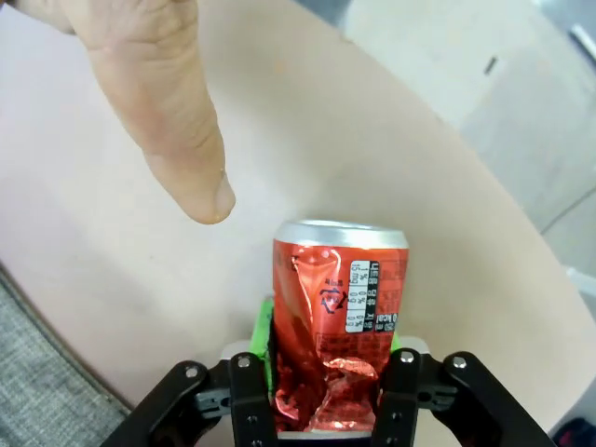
Between the spot at x=373, y=281 and the spot at x=470, y=132, which is further from where the shot was taken?
It would be the spot at x=470, y=132.
From where this photo was taken, how far away is the can @ x=337, y=326?
Maybe 10.0cm.
Judge whether the spot at x=92, y=233 lies more than 10cm away from the camera.
Yes.
How far from the camera would you say the spot at x=13, y=195 is?
The camera is 16.6cm from the spot at x=13, y=195.
I'm trying to tell which is farther from the camera, the spot at x=531, y=426 or the spot at x=374, y=24.
The spot at x=374, y=24 is deeper.
camera to the spot at x=422, y=225 distance pls
15.0cm.
Estimate how far the can @ x=337, y=326 lies from the spot at x=470, y=132 in the physical scene.
Around 11.5cm.
